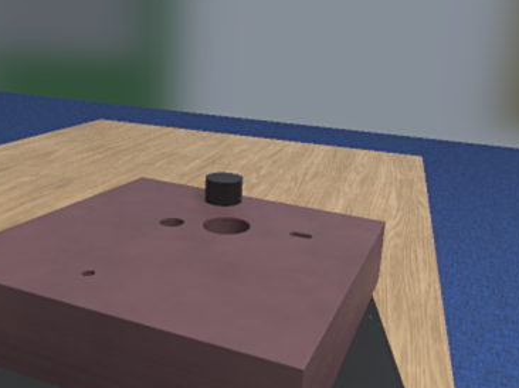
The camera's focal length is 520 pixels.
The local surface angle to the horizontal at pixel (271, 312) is 0 deg.
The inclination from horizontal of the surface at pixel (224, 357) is 90 deg.
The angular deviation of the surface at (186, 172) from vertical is 90 deg.
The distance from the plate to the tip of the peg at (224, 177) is 0.7 inches.
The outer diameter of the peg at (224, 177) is 1.1 inches.
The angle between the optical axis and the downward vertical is 72 deg.
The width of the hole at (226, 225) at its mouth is 1.3 inches.
